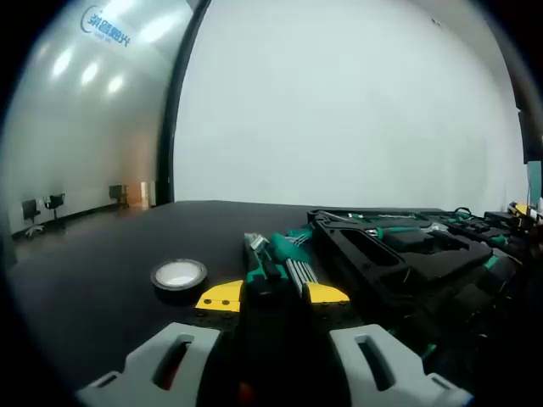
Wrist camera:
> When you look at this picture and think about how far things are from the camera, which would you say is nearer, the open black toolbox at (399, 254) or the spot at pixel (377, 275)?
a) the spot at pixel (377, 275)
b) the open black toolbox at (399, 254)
a
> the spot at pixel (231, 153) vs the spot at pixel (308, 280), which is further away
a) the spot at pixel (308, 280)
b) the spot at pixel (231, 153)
b
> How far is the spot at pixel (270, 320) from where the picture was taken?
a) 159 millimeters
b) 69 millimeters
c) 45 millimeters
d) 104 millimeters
d
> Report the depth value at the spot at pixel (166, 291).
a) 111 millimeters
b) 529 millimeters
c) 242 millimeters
a
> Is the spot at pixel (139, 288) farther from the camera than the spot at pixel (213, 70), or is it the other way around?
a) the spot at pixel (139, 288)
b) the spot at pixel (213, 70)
b
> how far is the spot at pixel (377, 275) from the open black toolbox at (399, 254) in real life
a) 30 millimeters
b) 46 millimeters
b
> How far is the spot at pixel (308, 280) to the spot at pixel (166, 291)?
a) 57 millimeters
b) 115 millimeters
b
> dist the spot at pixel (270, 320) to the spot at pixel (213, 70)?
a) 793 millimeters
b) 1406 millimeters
a
